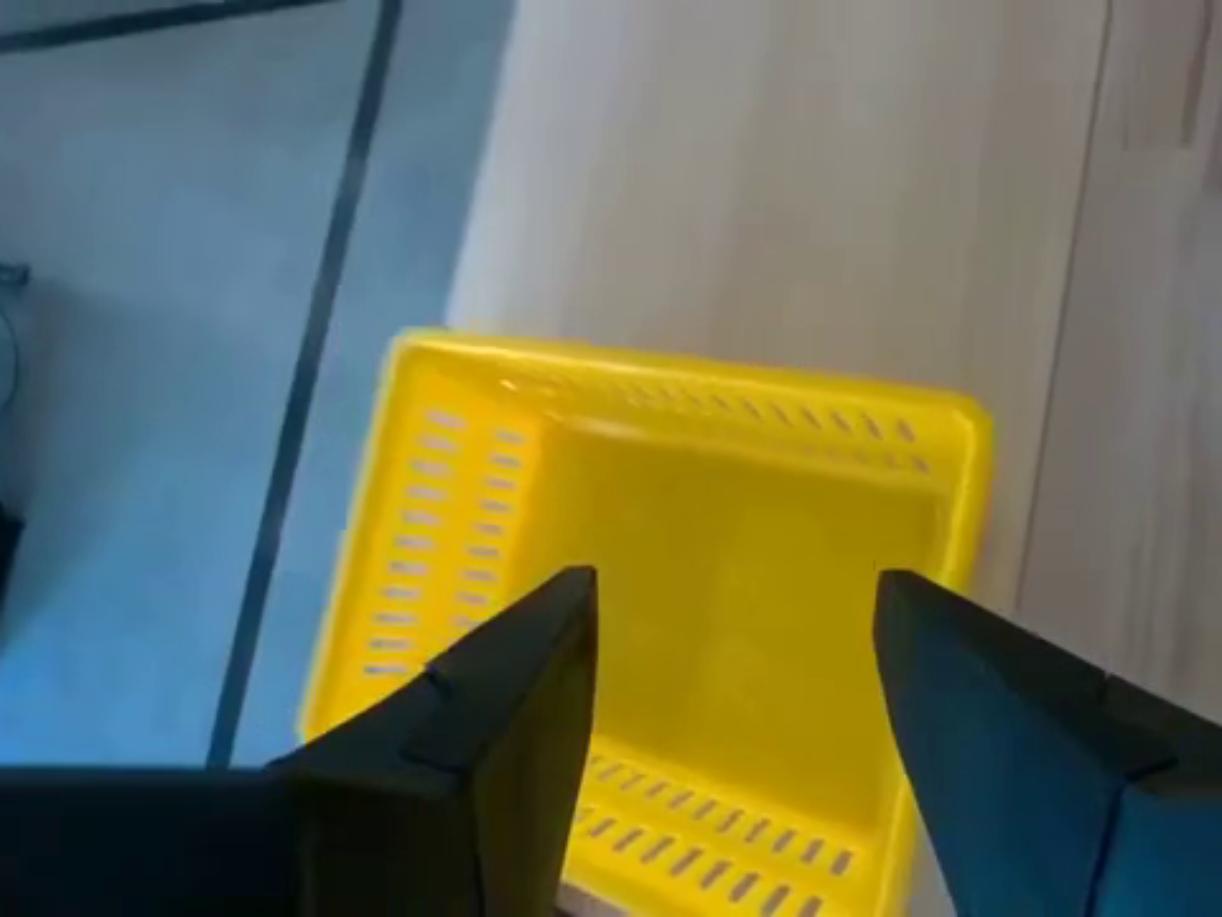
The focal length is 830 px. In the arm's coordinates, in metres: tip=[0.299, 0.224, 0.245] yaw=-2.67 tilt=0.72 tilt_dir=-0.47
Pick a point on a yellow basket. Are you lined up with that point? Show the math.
Yellow basket: pixel (742, 485)
Where the gripper would land, going straight down: (920, 625)
Offset right in the picture ≈ -0.045 m
Offset up in the picture ≈ 0.039 m
Picture right, in the arm's axes = (cos(yaw), sin(yaw)) = (cos(-2.67), sin(-2.67)) = (-0.891, -0.454)
Picture up, in the arm's axes = (-sin(yaw), cos(yaw)) = (0.454, -0.891)
Move = offset right × picture right + offset up × picture up = -0.045 × (-0.891, -0.454) + 0.039 × (0.454, -0.891) = (0.058, -0.014) m
New position = tip + move = (0.299, 0.224) + (0.058, -0.014) = (0.357, 0.210) m
Distance to move = √(0.058² + (-0.014)²) = 0.060 m
Lined up (within 0.02 m)? 0.060 ≥ 0.02, so no
